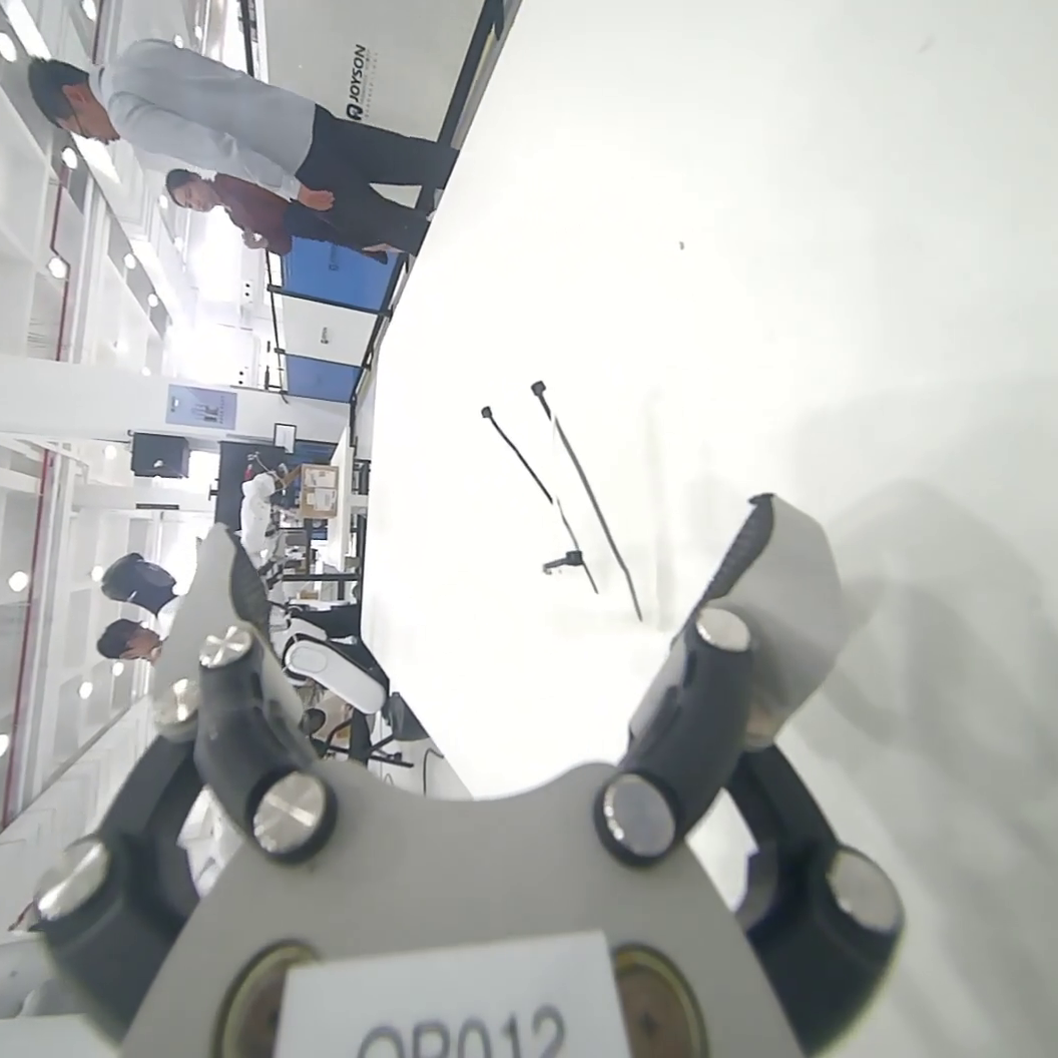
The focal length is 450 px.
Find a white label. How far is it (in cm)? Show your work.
Pixel: (542, 997)
Opposite edges: (284, 995), (616, 995)
Span in the image = 616 - 284 = 332 px
Physical span ≈ 3.2 cm
Depth = focal length · physical span / span in the image = 450 · 3.2 / 332 = 4.3 cm
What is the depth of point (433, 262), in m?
0.528
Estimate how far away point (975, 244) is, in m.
0.096
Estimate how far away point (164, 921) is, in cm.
6.1
